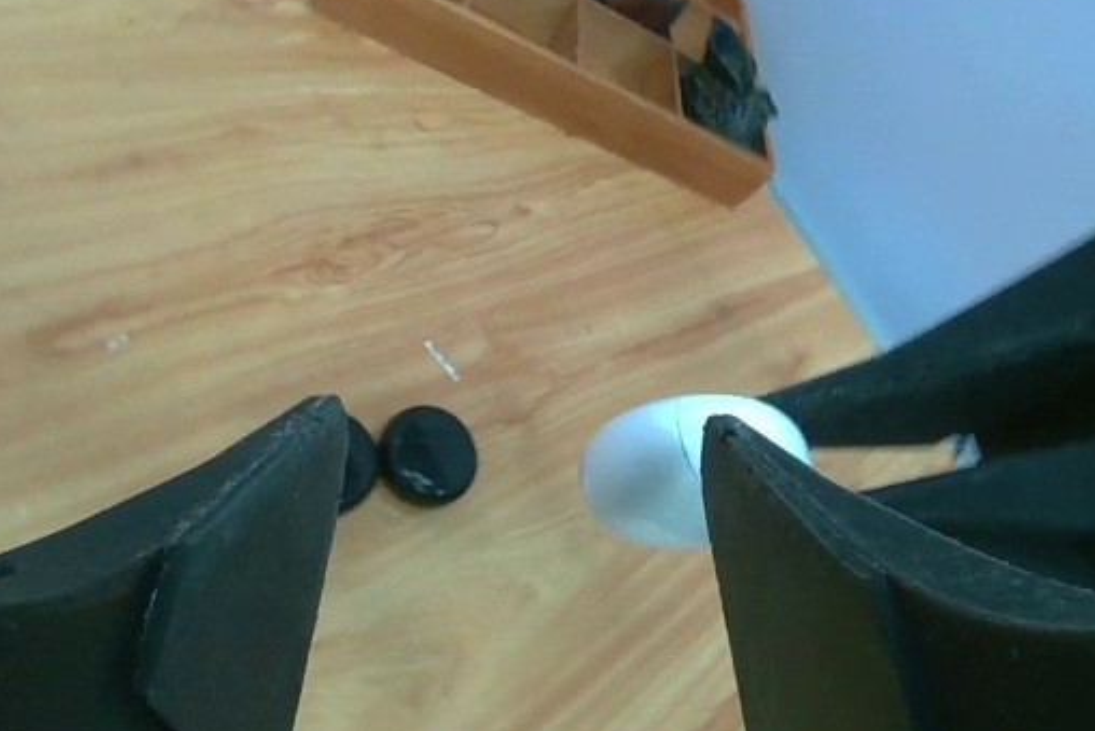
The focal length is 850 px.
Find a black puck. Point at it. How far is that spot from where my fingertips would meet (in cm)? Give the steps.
Where the fingertips would meet: at (517, 425), depth ≈ 14.9 cm
Black puck: at (430, 447), depth ≈ 39.0 cm
Forward = object depth - fingertip depth = 39.0 - 14.9 = 24.1 cm
Right of the fingertips ≈ -4.2 cm
Down from the fingertips ≈ 4.0 cm
Distance = √(forward² + right² + down²) = √(24.1² + (-4.2)² + 4.0²) = 24.8 cm
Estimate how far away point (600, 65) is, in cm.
64.3
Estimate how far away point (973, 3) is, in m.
0.639
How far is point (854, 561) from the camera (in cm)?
8.2
